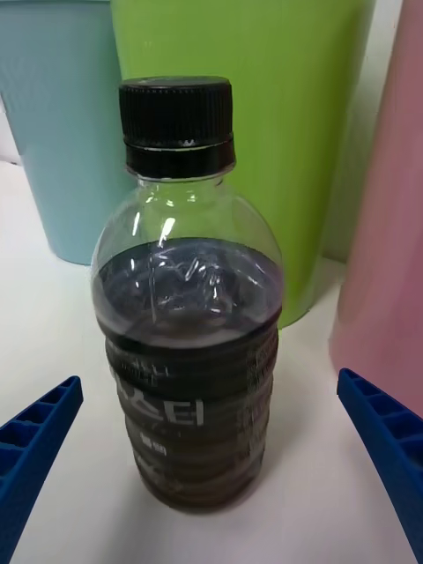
Point column 113, row 65 sits 26cm from the camera.
Of point column 95, row 443 and point column 205, row 174, the more remote from the camera is point column 95, row 443.
The direct distance between point column 308, row 425 and point column 78, row 353 works out to 17cm.
Comparing how far point column 78, row 353 and point column 399, row 547 are from the camera, the farther is point column 78, row 353.
